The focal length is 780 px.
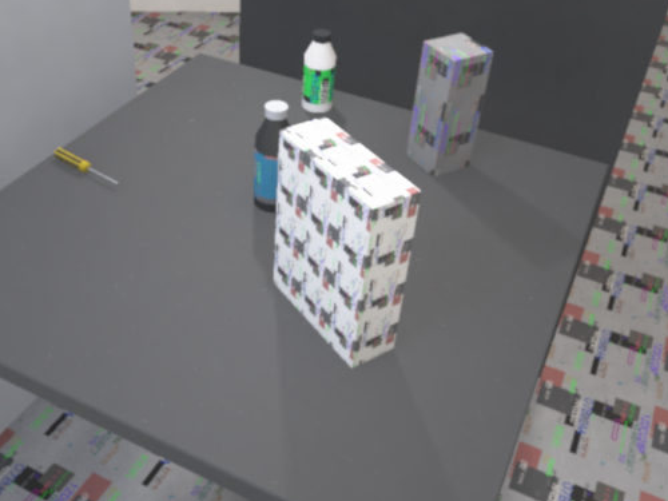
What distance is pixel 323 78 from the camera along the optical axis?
129.0 cm

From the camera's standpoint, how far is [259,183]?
1076 millimetres

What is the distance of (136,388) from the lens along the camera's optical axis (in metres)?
0.84

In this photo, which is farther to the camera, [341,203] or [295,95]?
[295,95]

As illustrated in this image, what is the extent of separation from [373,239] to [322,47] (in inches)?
23.24

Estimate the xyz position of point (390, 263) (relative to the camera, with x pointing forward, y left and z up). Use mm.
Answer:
(816, -58, -14)

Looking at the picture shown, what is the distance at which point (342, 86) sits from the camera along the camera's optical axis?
159.3cm

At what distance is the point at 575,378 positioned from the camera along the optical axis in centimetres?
182.5

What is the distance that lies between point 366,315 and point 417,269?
20.5 cm

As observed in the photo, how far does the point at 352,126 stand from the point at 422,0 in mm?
305

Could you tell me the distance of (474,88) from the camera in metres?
1.13

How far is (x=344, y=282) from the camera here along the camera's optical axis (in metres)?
0.84

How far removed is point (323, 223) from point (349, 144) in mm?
88

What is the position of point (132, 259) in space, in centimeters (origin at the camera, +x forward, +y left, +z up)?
(99.9, 26.0, -1.2)

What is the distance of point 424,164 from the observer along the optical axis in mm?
1211

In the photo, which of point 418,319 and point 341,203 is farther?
point 418,319
